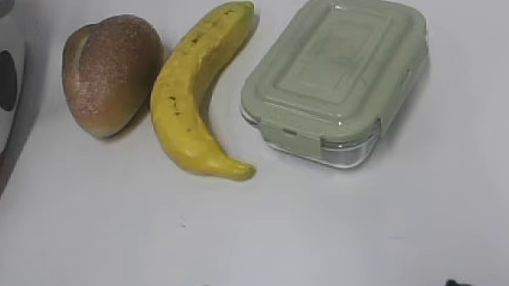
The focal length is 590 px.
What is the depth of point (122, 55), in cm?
45.4
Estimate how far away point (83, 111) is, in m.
0.447
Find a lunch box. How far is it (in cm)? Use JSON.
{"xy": [337, 74], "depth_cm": 41.2}
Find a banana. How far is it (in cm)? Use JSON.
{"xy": [200, 90], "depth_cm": 47.4}
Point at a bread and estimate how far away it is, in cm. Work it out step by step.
Pixel: (109, 72)
Opposite edges: (113, 17), (113, 135)
Span in pixels = 135 - 17 = 118 px
True span: about 9.4 cm
Distance from the camera = focal length * true span / span in pixels = 590 * 9.4 / 118 = 47.0 cm
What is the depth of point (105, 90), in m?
0.445
